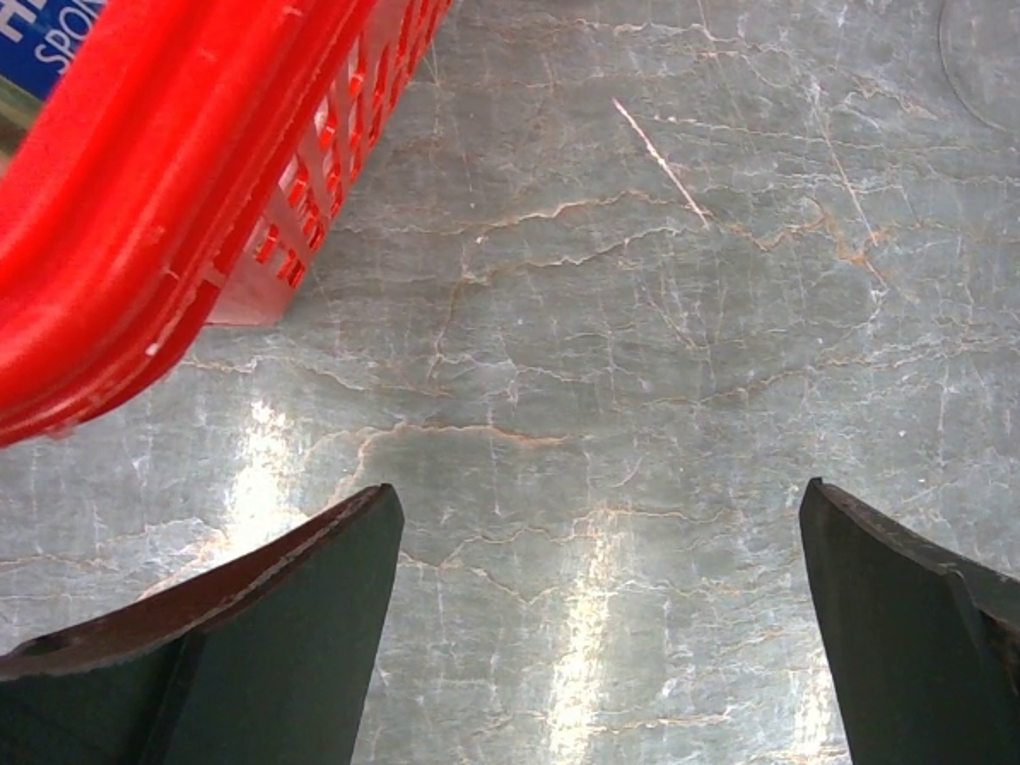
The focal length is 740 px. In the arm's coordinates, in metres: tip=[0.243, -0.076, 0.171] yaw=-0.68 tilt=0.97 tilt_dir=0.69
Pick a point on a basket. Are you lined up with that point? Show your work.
Basket: pixel (77, 289)
Spot straight below the gripper: (492, 481)
Gap right in the image: about -0.064 m
Gap up in the image: about 0.022 m
Image right, in the arm's axes = (cos(yaw), sin(yaw)) = (cos(-0.68), sin(-0.68)) = (0.778, -0.629)
Image up, in the arm's axes = (-sin(yaw), cos(yaw)) = (0.629, 0.778)
Move = gap right * image right + gap up * image up = -0.064 * (0.778, -0.629) + 0.022 * (0.629, 0.778) = (-0.036, 0.057) m
New position = tip + move = (0.243, -0.076) + (-0.036, 0.057) = (0.207, -0.019) m
Length of the move = sqrt((-0.036)^2 + 0.057^2) = 0.067 m
Lined up (within 0.02 m)? 0.067 >= 0.02, so no
